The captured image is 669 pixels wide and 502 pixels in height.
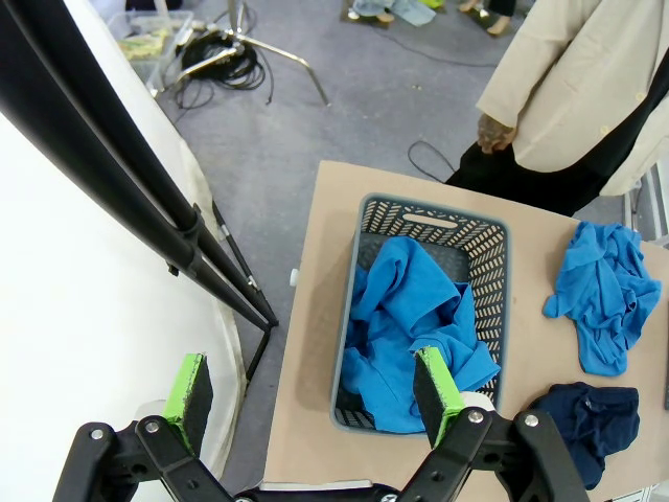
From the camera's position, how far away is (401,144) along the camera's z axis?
1666 millimetres

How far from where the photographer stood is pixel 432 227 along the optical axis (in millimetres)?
560

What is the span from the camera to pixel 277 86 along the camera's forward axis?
168.4cm

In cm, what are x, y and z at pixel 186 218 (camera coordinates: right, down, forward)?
(-13.4, -3.3, 32.8)

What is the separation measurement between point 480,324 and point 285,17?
6.491ft

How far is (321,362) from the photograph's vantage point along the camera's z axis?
551mm

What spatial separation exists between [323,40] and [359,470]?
1.939 meters

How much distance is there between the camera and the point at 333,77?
1729 millimetres

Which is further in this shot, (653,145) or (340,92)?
(340,92)

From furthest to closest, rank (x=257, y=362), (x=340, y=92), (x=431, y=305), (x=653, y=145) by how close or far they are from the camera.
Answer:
(x=340, y=92), (x=257, y=362), (x=653, y=145), (x=431, y=305)

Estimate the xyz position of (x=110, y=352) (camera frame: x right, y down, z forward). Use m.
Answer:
(-0.340, 0.150, 0.496)

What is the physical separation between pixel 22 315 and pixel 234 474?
122.3cm

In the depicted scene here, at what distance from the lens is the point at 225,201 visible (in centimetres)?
150.5

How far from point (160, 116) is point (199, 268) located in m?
1.175

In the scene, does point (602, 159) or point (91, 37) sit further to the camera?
point (91, 37)

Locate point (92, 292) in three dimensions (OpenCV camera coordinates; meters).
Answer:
(-0.358, 0.057, 0.485)

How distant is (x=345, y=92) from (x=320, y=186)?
1.272 meters

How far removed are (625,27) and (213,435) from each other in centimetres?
139.9

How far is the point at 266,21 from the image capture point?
1.801 m

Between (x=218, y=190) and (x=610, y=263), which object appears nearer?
(x=610, y=263)

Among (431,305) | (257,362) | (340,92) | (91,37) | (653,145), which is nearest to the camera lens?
(431,305)

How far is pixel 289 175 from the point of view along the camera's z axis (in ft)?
5.126

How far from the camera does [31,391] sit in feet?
0.955
